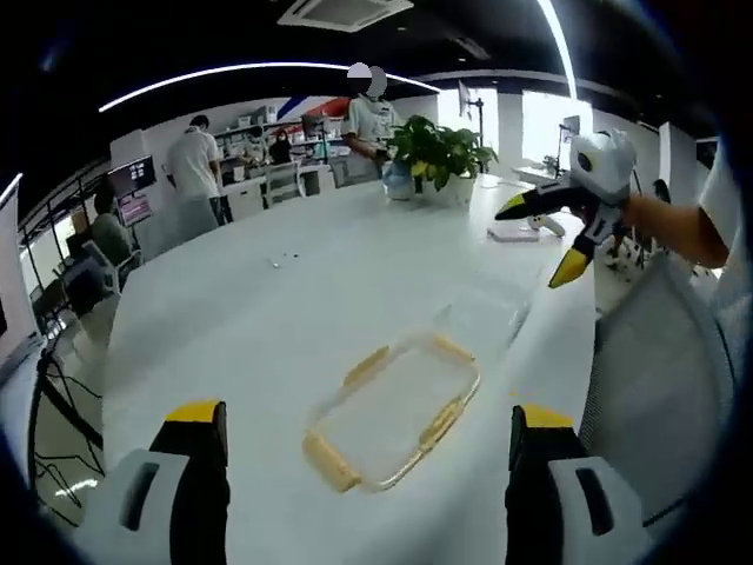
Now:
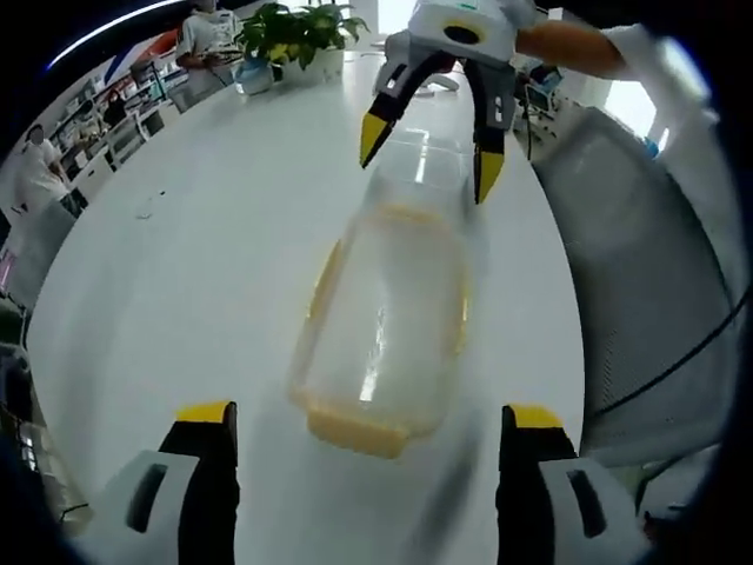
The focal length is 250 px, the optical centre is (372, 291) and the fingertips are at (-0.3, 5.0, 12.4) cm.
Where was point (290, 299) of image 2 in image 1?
[337, 369]
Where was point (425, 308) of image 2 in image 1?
[419, 411]
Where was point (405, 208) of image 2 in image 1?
[452, 342]
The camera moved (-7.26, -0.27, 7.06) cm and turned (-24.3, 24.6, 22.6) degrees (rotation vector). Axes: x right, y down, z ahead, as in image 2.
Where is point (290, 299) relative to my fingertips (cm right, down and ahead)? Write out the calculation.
Same point in image 1: (337, 369)
Lens distortion: too large to triangulate
Depth by eye ~ 19.1 cm
Right of the camera ~ -6.5 cm
Down from the camera ~ 0.7 cm
From the fingertips = (right, down, depth) - fingertips = (-6.5, 0.7, 19.1) - (-0.3, 5.0, 12.4) = (-6.2, -4.3, 6.7) cm
Between the fingers? no
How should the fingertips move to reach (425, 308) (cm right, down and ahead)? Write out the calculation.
Same point in image 1: (419, 411)
Lens distortion: too large to triangulate
Depth by eye ~ 18.8 cm
Right of the camera ~ 4.1 cm
Down from the camera ~ 1.4 cm
From the fingertips = (right, down, depth) - fingertips = (4.1, 1.4, 18.8) - (-0.3, 5.0, 12.4) = (4.4, -3.6, 6.4) cm
Between the fingers? no
